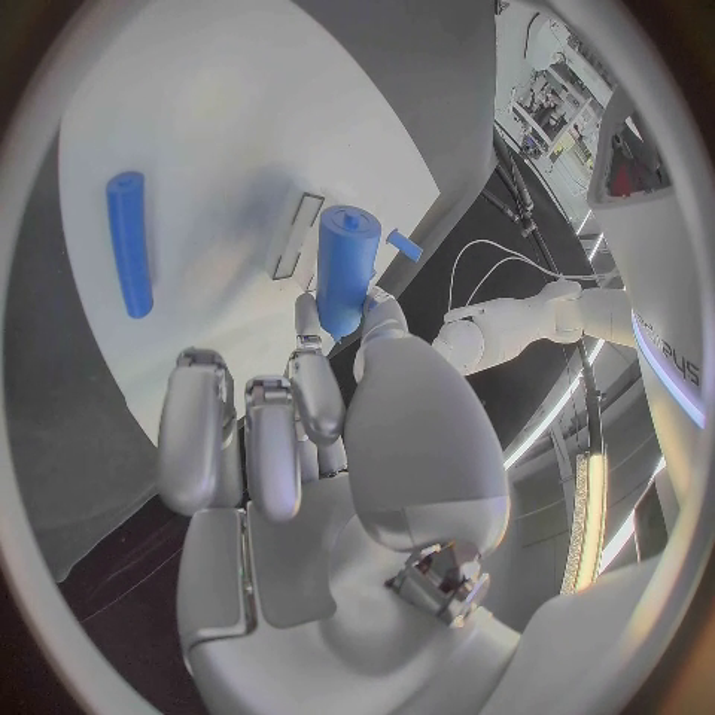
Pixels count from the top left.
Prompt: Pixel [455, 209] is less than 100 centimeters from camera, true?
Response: yes

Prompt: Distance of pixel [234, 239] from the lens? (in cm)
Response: 9.6 centimeters

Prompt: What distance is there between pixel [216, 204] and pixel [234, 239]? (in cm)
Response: 2.3 centimeters

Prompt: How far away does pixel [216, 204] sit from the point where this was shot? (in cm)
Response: 7.4 centimeters

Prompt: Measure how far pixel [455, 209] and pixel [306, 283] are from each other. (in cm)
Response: 46.3 centimeters

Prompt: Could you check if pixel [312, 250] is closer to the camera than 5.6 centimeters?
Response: no

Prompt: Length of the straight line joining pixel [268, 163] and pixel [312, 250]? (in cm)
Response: 6.3 centimeters

